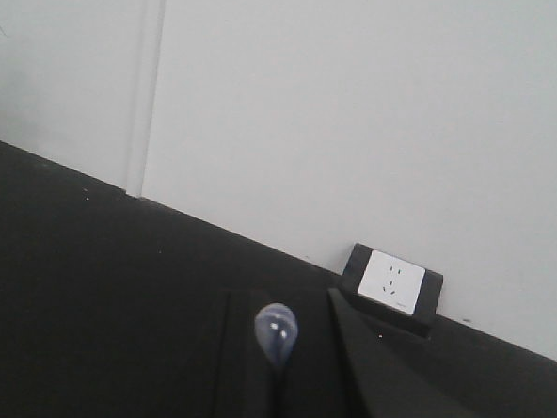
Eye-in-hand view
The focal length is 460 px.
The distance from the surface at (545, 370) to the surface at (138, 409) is 59 centimeters.
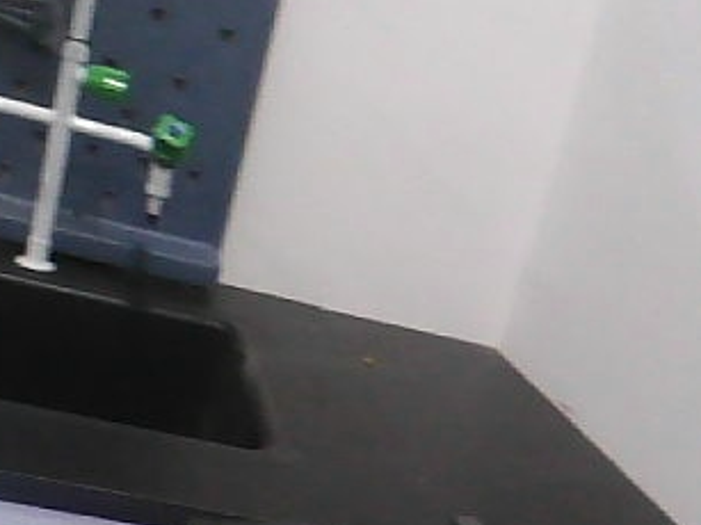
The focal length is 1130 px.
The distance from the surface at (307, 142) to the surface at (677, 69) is 54 centimeters.
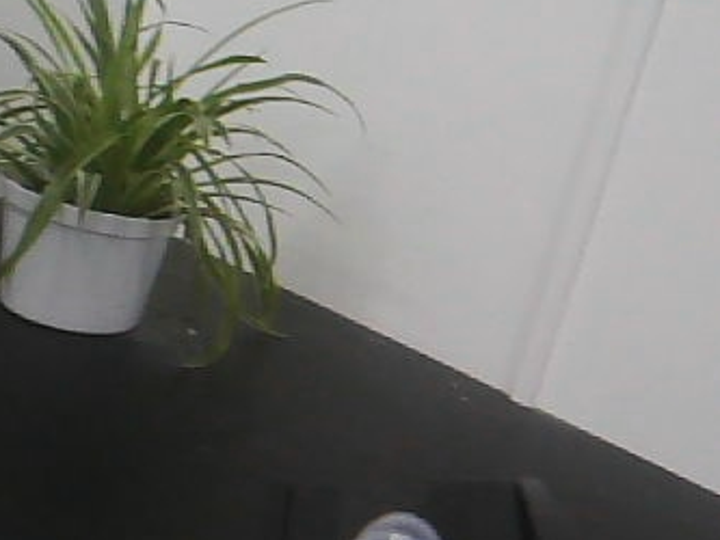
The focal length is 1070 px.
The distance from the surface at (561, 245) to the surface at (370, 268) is 26 centimeters.
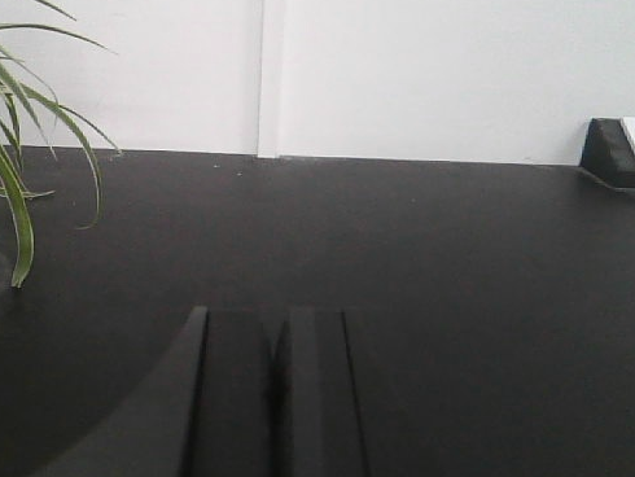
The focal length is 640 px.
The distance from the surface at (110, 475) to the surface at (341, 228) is 57 centimeters.
